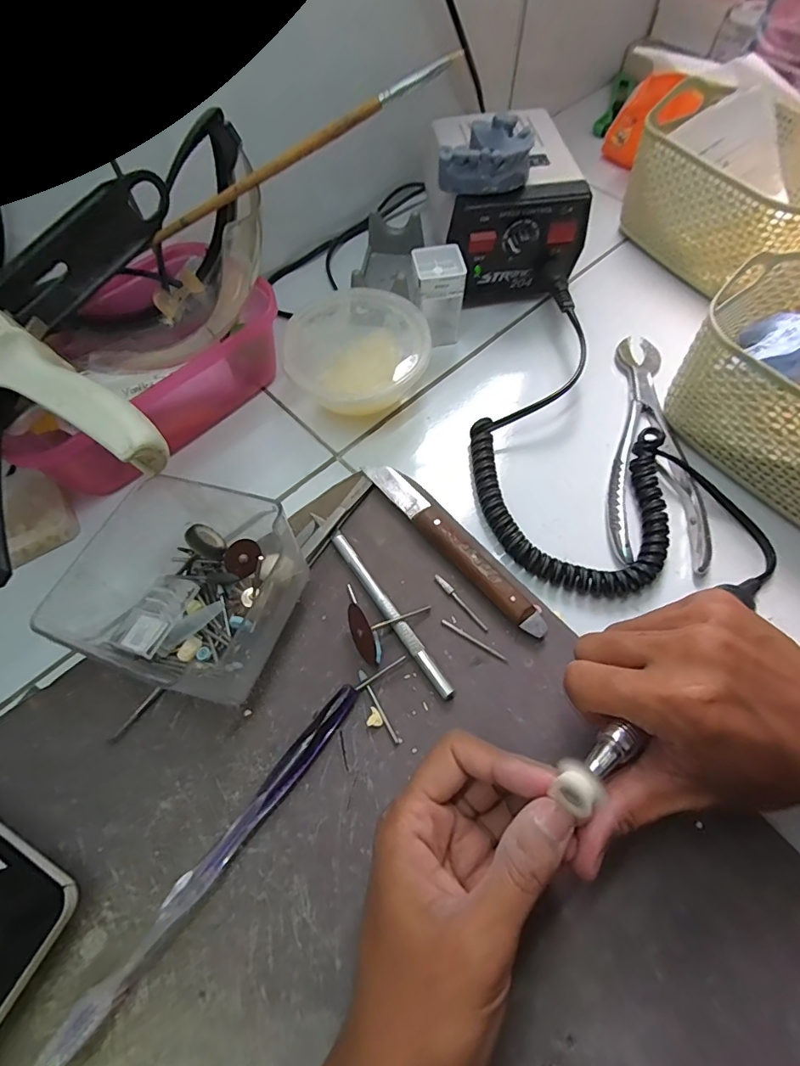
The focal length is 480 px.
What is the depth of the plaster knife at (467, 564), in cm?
29.5
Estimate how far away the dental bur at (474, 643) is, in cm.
27.2
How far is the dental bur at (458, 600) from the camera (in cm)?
28.2
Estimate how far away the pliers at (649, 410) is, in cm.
32.9
